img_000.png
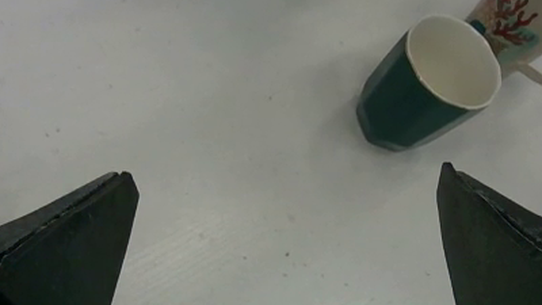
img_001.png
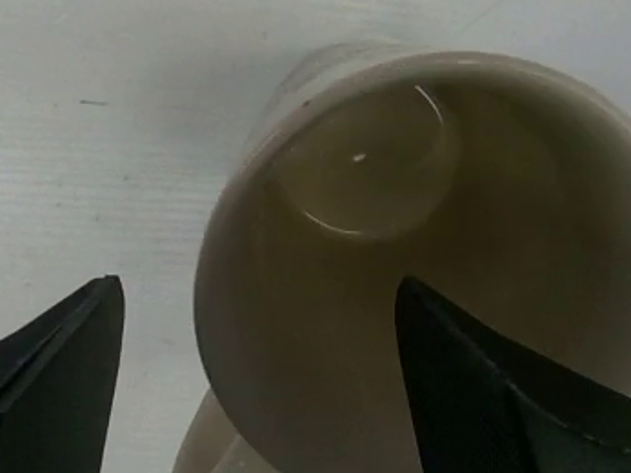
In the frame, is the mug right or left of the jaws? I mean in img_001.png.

right

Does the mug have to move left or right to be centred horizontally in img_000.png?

left

